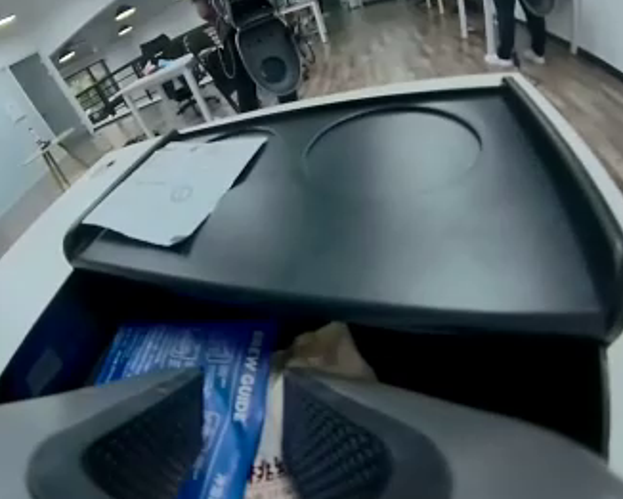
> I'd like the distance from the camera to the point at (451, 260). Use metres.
roughly 0.087 metres
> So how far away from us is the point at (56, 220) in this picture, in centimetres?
roughly 36.7 centimetres
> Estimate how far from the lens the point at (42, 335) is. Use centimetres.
roughly 11.7 centimetres
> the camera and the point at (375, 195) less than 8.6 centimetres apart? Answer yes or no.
no
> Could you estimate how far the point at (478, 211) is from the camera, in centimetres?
roughly 9.7 centimetres
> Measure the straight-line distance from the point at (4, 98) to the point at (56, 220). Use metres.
roughly 6.229 metres
